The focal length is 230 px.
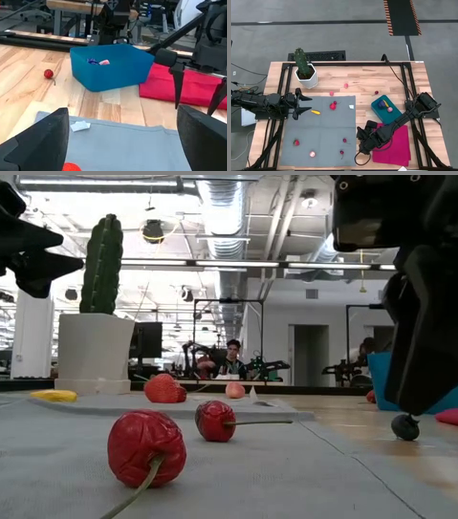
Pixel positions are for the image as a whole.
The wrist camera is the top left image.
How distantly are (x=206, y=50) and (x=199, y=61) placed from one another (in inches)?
0.82

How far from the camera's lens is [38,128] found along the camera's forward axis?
81 millimetres

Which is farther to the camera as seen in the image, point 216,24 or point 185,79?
point 185,79

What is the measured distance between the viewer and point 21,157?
2.40 inches

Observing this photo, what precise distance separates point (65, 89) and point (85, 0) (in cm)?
178.2

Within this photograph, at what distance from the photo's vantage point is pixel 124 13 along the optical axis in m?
0.671

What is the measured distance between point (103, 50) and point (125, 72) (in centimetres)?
11.1

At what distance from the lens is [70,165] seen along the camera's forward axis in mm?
274

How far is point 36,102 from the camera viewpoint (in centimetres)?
44.9

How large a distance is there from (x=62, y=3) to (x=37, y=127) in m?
1.992

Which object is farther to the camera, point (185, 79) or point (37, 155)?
point (185, 79)

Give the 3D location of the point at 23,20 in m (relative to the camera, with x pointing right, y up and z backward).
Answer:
(-1.547, 1.108, -3.856)

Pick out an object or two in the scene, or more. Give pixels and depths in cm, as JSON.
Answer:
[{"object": "cherry", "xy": [49, 74], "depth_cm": 54.8}]

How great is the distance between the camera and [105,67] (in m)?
0.508

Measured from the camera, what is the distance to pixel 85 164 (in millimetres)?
321

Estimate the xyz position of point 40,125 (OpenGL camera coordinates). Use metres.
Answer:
(-0.026, -0.014, -0.083)

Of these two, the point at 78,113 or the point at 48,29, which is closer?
the point at 78,113

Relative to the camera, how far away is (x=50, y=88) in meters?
0.510
